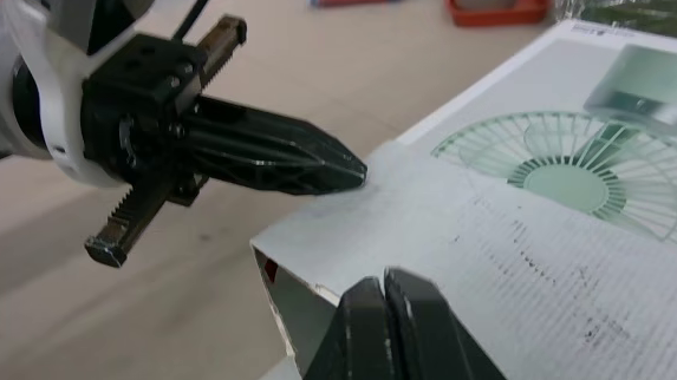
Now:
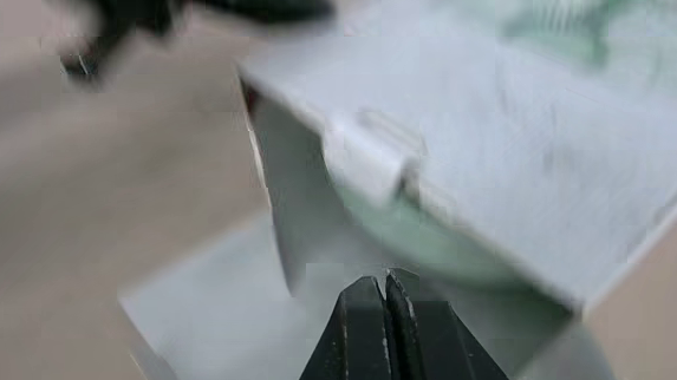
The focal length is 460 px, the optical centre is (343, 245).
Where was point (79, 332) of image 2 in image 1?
out of view
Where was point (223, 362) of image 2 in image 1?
out of view
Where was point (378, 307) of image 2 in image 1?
on the gripper
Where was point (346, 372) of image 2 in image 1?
on the gripper
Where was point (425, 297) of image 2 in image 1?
on the gripper
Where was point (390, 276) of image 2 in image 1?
on the gripper
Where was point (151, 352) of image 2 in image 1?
out of view
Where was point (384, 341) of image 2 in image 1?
on the gripper
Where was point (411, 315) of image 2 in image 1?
on the gripper
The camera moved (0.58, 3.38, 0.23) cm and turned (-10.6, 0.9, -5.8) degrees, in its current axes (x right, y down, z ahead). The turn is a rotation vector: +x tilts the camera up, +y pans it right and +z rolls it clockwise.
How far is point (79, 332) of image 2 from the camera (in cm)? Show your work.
Match in image 1: out of view, so can't triangulate
Depth ~ 19.4 cm
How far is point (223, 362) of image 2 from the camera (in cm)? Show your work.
Match in image 1: out of view, so can't triangulate
Depth ~ 18.5 cm
